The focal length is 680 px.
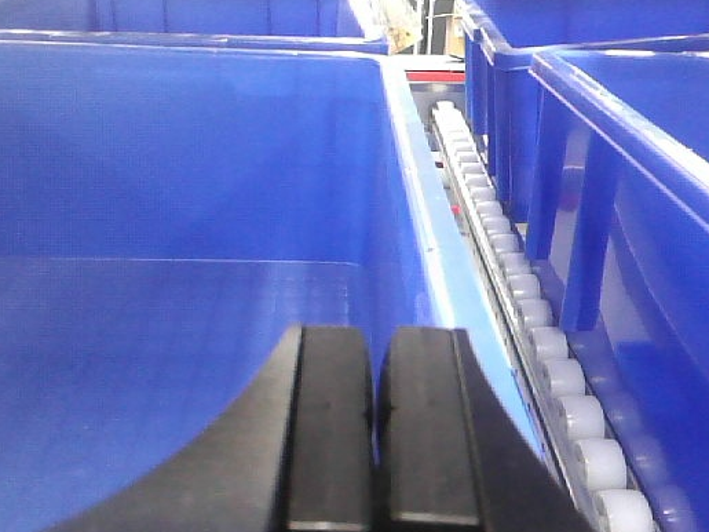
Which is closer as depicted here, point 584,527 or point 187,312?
point 584,527

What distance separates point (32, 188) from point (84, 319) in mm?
109

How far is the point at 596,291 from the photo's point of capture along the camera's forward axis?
41.8 centimetres

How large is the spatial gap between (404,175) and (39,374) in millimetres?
258

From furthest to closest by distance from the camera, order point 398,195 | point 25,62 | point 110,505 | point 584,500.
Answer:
1. point 25,62
2. point 584,500
3. point 398,195
4. point 110,505

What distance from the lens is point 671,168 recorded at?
0.944 feet

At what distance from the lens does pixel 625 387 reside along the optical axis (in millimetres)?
383

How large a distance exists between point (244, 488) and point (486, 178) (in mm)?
715

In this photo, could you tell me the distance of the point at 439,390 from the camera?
0.102 m

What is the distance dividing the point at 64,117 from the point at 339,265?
218mm

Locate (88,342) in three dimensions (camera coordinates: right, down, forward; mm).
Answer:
(-167, 48, 432)

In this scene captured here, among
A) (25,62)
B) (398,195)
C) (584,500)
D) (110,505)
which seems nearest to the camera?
(110,505)

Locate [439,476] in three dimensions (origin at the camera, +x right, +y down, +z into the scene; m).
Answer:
(0.010, 0.025, 0.084)

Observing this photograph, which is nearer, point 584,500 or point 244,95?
point 584,500

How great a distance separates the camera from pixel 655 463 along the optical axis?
34.6 cm

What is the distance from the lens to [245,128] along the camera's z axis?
1.532ft

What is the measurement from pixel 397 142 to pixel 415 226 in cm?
8.9

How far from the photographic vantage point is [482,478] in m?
0.083

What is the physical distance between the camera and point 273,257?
0.514 metres

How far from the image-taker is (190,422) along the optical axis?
0.373m

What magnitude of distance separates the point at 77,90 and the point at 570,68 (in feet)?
1.069

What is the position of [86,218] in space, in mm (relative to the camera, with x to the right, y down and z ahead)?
(-197, -35, 499)

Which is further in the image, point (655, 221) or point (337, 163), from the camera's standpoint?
point (337, 163)
